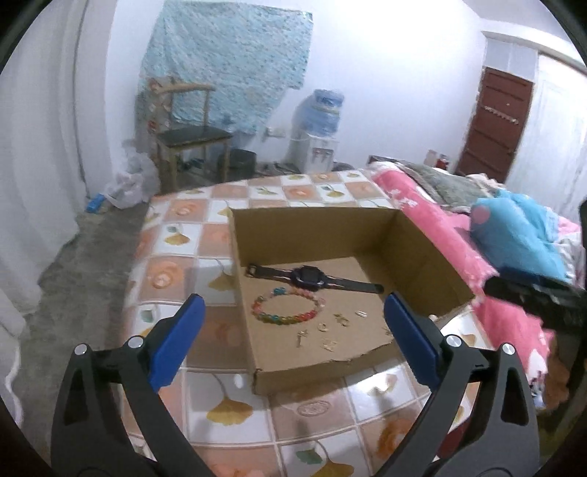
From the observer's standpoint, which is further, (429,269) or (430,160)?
(430,160)

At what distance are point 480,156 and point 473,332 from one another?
3.143 metres

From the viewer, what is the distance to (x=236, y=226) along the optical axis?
30.3 centimetres

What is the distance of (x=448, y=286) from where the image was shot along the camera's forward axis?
0.262 metres

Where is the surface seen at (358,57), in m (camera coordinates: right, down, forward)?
(0.575, -1.587, 1.512)

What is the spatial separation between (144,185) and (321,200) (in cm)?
117.0

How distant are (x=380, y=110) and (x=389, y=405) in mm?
2338

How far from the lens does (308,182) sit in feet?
2.158

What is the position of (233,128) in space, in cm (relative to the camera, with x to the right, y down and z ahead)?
(-50.7, -85.9, 165.8)

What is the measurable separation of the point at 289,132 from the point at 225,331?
74.27 inches

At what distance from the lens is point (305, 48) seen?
4.555ft

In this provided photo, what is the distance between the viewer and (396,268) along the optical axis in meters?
0.375

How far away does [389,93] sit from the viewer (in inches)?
70.42

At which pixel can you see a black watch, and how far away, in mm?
(306, 277), 348 mm

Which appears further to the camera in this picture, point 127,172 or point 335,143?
point 335,143

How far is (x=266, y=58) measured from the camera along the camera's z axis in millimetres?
1379

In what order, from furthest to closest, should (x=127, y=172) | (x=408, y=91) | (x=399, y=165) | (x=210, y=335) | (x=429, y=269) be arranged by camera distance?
1. (x=408, y=91)
2. (x=127, y=172)
3. (x=399, y=165)
4. (x=429, y=269)
5. (x=210, y=335)

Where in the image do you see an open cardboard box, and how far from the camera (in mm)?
(421,239), 324 mm

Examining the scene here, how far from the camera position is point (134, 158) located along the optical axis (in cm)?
123.4
